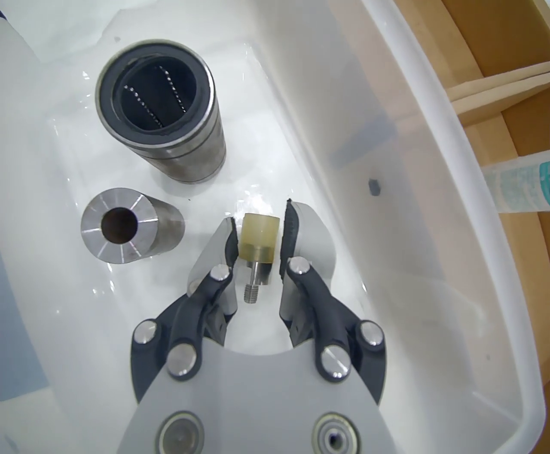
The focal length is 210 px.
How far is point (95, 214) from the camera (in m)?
0.097
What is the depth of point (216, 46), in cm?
15.7
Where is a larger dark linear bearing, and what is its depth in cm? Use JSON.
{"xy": [155, 92], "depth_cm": 10.3}
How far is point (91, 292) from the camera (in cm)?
14.3
